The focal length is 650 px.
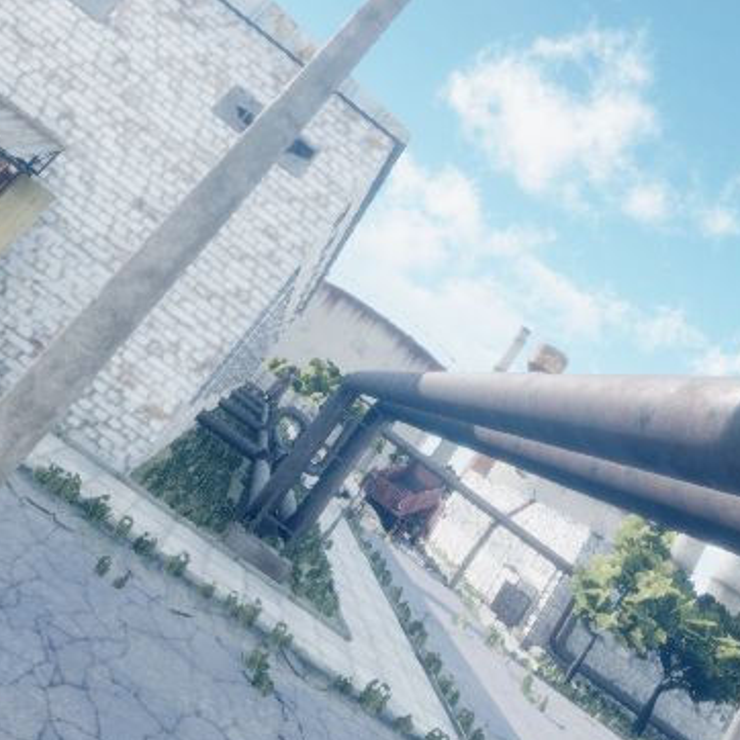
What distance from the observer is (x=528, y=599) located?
144 feet

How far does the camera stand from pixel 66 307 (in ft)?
54.1

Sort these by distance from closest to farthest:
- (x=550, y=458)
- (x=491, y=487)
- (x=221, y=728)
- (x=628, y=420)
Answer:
(x=628, y=420) → (x=550, y=458) → (x=221, y=728) → (x=491, y=487)

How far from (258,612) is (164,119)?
39.3ft

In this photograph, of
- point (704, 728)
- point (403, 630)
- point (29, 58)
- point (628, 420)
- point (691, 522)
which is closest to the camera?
point (628, 420)

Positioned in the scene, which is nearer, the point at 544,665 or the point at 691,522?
the point at 691,522

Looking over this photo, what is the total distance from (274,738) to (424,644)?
39.5 ft

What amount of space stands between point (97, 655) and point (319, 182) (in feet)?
39.6

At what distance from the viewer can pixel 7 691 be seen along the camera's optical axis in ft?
24.2

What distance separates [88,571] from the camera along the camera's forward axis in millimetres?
11001

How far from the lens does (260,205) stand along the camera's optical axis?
674 inches

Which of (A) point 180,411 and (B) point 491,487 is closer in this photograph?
(A) point 180,411

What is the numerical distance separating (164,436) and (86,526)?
21.6ft

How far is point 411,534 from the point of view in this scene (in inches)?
1905

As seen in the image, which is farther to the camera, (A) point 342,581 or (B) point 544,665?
(B) point 544,665

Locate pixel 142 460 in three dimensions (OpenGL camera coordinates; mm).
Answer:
(-5799, -2173, -18015)

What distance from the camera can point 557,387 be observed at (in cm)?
484

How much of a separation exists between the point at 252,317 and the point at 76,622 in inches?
355

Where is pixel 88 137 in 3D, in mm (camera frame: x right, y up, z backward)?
(-7042, 5946, -16473)

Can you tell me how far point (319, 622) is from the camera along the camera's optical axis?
16890 millimetres

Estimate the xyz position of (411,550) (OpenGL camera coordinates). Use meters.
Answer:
(3.12, -12.04, -47.32)

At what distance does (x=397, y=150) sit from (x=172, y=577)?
39.3 ft

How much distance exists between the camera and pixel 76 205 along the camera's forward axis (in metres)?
16.5
